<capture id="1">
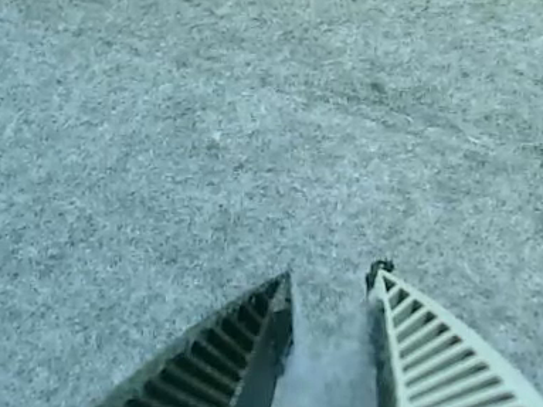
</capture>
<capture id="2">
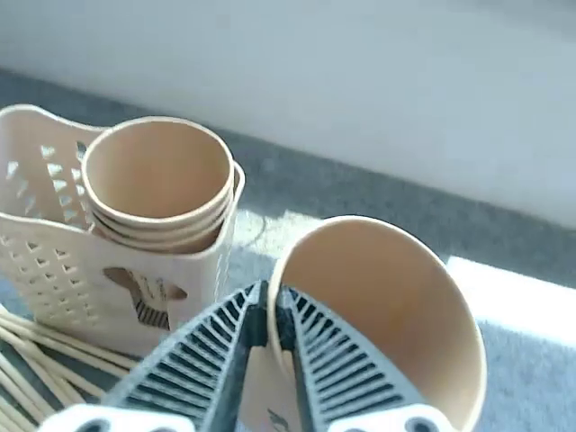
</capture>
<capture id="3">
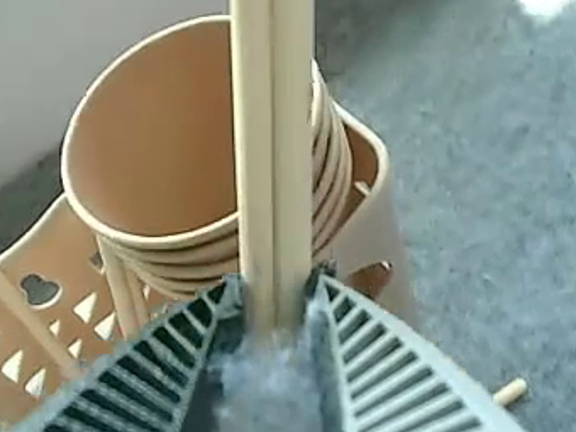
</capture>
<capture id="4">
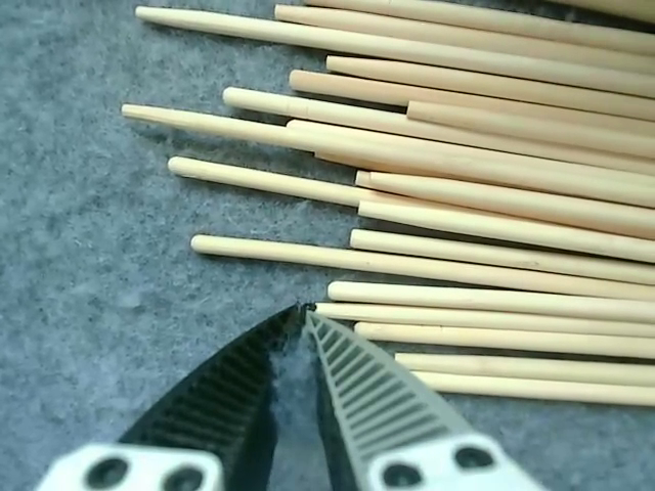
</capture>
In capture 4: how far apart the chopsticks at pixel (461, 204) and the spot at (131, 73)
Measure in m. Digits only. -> 0.108
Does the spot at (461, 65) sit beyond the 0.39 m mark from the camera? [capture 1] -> no
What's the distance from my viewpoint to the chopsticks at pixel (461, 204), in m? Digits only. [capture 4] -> 0.132
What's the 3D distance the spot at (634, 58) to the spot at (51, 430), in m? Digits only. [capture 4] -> 0.212
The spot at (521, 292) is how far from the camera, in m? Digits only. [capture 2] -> 0.440
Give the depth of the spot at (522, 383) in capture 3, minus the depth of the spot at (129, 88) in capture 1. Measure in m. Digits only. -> 0.066
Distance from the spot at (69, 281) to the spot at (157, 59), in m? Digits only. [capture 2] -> 0.305
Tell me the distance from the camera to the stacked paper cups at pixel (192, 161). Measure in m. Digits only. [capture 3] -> 0.251
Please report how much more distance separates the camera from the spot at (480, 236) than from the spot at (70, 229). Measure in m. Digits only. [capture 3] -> 0.131
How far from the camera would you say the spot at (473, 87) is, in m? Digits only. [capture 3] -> 0.434
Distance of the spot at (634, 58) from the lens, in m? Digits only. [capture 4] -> 0.122
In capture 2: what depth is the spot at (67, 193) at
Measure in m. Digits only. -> 0.294
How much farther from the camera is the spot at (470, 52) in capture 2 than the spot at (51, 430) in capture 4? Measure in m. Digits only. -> 0.234
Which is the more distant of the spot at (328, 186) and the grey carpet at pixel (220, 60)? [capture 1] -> grey carpet at pixel (220, 60)
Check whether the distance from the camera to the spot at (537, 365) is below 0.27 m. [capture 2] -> no
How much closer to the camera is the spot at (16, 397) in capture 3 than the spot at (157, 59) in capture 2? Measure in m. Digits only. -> 0.190
